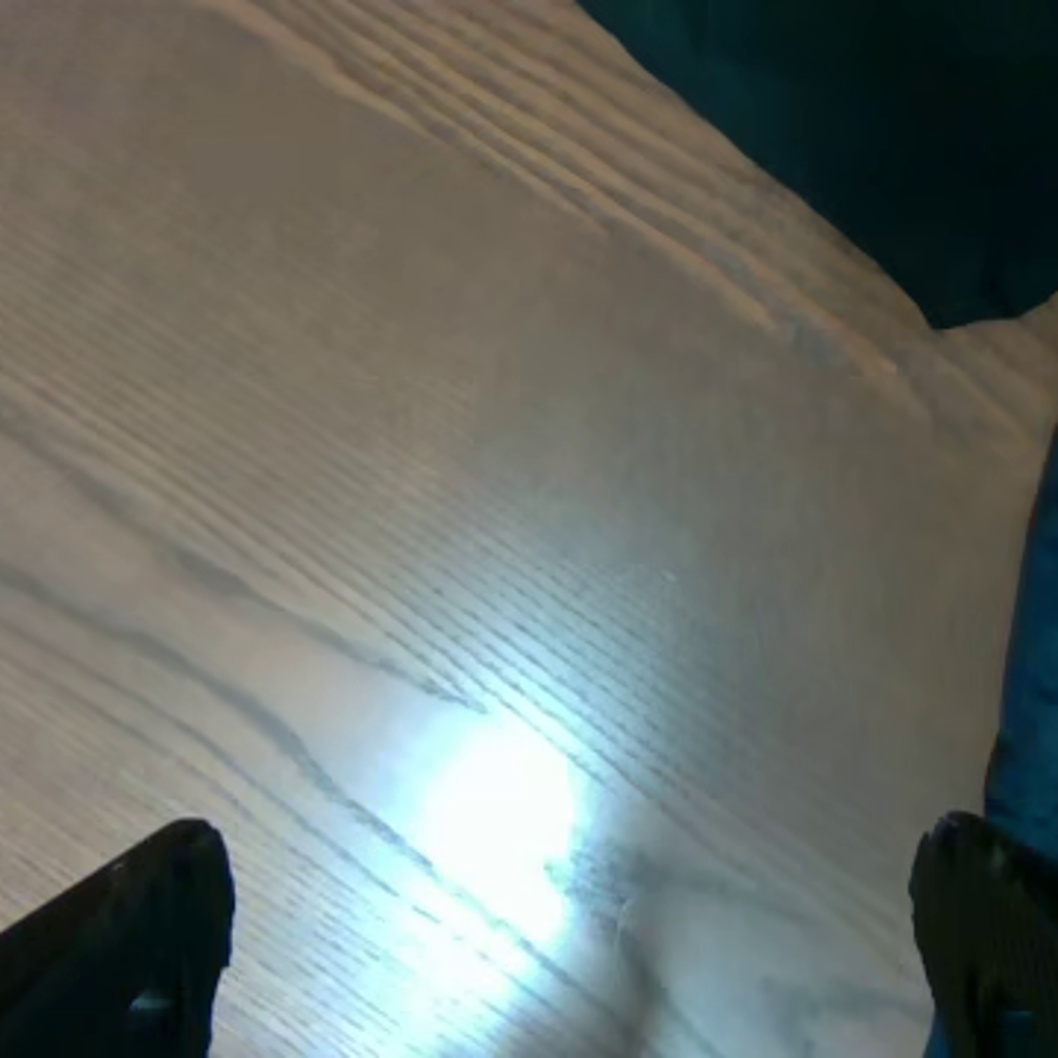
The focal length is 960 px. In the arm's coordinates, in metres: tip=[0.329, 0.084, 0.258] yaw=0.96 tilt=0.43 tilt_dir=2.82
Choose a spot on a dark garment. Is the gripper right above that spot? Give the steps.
Dark garment: pixel (988, 130)
Going straight down, the gripper lands at: (663, 586)
Offset right in the picture ~ 0.105 m
Offset up in the picture ~ 0.153 m
Picture right, in the arm's axes = (cos(yaw), sin(yaw)) = (cos(0.96), sin(0.96)) = (0.574, 0.819)
Picture up, in the arm's axes = (-sin(yaw), cos(yaw)) = (-0.819, 0.574)
Move = offset right * picture right + offset up * picture up = 0.105 * (0.574, 0.819) + 0.153 * (-0.819, 0.574) = (-0.065, 0.174) m
Goal = tip + move = (0.329, 0.084) + (-0.065, 0.174) = (0.264, 0.258) m
Length of the move = sqrt((-0.065)**2 + 0.174**2) = 0.186 m
Lined up (within 0.02 m)? 0.186 >= 0.02, so no
